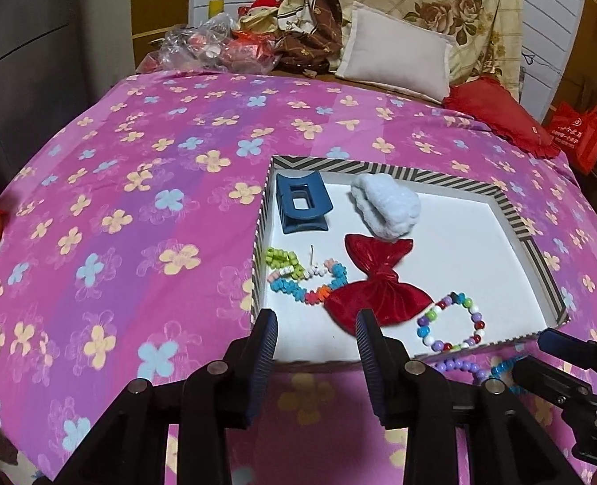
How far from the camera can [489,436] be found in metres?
0.043

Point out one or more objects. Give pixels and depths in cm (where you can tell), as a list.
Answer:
- red bag (582, 134)
- purple bead bracelet (460, 368)
- pale blue fluffy clip (386, 205): 25.3 cm
- flower-bead bracelet (304, 279)
- multicolour bead bracelet (453, 321)
- striped-rim white tray (389, 170): 31.2 cm

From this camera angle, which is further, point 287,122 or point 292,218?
point 287,122

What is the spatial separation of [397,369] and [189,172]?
332 millimetres

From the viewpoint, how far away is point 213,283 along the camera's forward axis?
232 millimetres

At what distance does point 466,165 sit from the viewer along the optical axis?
41.5 cm

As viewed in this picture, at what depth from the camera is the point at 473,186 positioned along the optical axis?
0.321 metres

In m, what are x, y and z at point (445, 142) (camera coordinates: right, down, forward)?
(0.292, -0.202, 0.464)

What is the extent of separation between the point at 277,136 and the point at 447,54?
898 millimetres

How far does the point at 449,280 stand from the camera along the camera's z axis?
24.8 centimetres

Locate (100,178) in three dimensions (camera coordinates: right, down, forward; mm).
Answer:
(-298, -96, 321)

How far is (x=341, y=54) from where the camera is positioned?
767 millimetres

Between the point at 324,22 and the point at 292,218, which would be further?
the point at 324,22

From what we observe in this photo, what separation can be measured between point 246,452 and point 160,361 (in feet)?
0.314

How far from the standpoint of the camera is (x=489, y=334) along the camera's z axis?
0.680 ft

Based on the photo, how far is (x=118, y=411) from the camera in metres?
0.054

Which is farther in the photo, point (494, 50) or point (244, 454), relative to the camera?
point (494, 50)

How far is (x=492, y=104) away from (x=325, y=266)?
81.1cm
